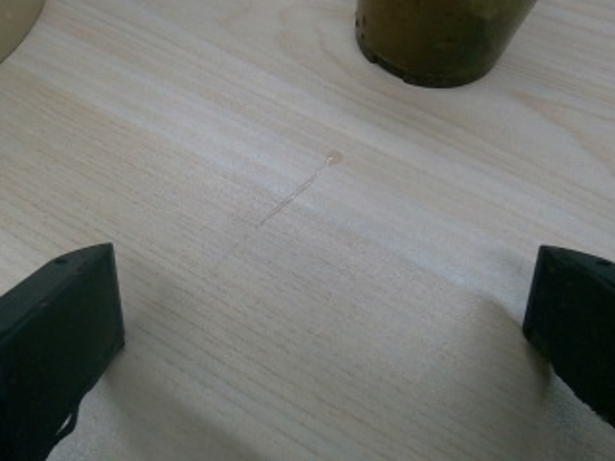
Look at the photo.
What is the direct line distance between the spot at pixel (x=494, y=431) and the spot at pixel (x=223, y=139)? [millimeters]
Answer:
99
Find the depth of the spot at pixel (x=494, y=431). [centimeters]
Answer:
9.0
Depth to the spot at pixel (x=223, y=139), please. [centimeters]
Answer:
12.1
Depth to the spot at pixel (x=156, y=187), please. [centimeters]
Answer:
11.2
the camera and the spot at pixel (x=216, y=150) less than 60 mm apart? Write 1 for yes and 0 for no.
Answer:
0
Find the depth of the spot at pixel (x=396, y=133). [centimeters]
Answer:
12.5
